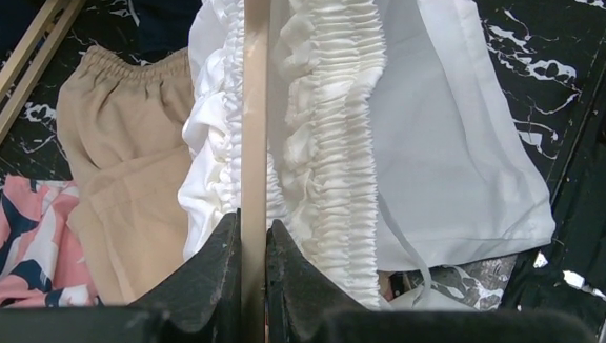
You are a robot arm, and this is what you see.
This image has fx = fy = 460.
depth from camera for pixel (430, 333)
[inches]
Around 1.3 inches.

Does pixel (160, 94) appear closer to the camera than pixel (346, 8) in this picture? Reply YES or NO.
NO

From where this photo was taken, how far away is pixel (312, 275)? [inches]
3.7 inches, roughly.

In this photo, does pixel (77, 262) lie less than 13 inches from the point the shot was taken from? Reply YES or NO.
NO

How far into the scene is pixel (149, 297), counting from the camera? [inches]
Its depth is about 3.2 inches.

